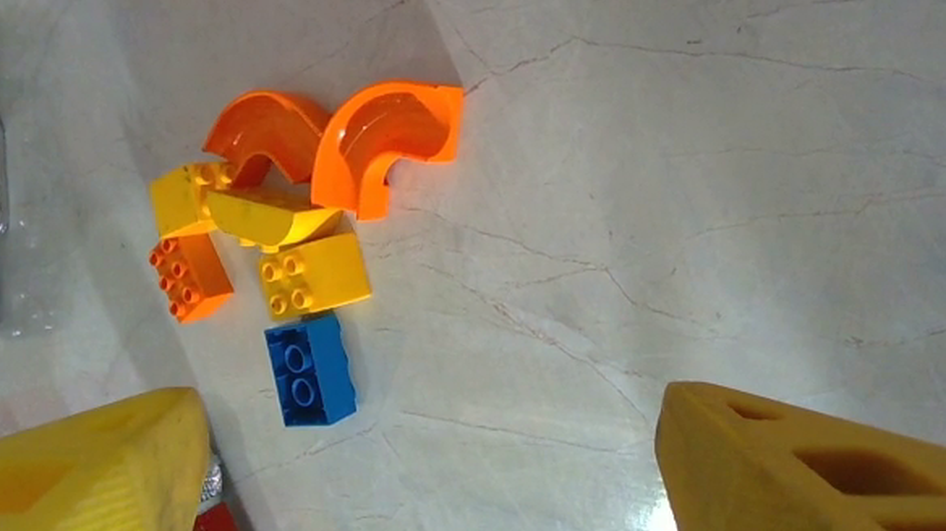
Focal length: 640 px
1. Does the yellow brick at 271,219 appear to the right of the jaws? Reply YES or NO.
NO
2. Going from the orange arch at 397,120 to the yellow lego at 318,276, what are the camera-frame left/right, up/down and forward/back distances?
left 38 mm, down 70 mm, forward 23 mm
3. are your jaws left of the blue brick at 306,352? Reply YES or NO.
NO
4. Vertical direction only, in the image: which way is the blue brick at 306,352 from the yellow brick at 271,219, up or down?
down
